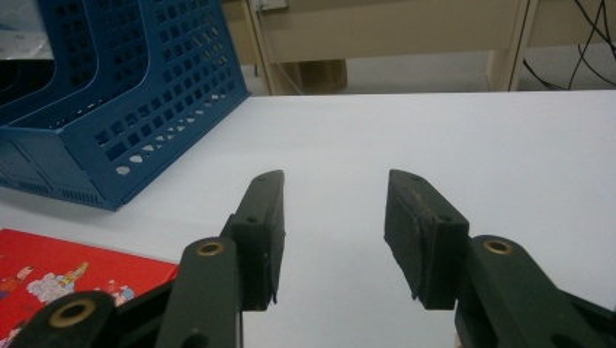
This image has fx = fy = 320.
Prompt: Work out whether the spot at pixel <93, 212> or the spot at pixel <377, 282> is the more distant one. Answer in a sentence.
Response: The spot at pixel <93, 212> is farther.

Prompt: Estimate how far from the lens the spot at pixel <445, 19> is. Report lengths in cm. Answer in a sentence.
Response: That's 132.6 centimetres.

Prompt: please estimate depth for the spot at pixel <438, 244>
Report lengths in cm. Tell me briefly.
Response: 7.1 centimetres or so.

